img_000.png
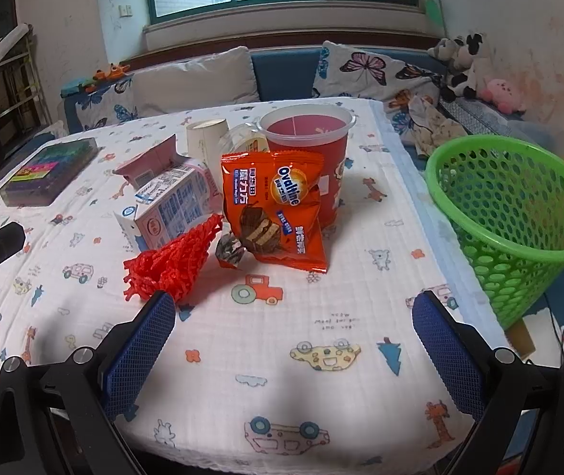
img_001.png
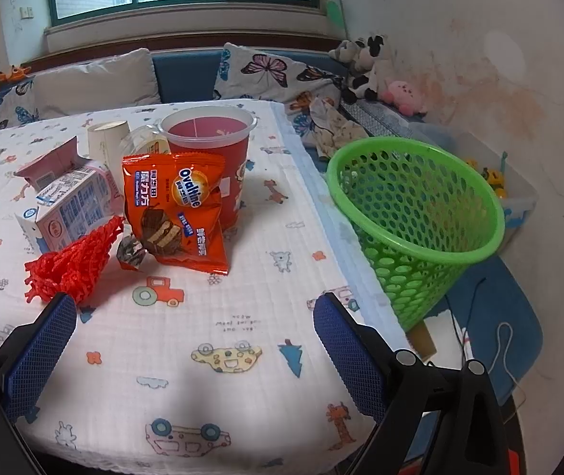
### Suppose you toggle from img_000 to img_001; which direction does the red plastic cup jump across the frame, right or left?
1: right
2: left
2

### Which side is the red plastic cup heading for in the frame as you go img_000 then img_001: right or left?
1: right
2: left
2

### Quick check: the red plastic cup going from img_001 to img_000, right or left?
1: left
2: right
2

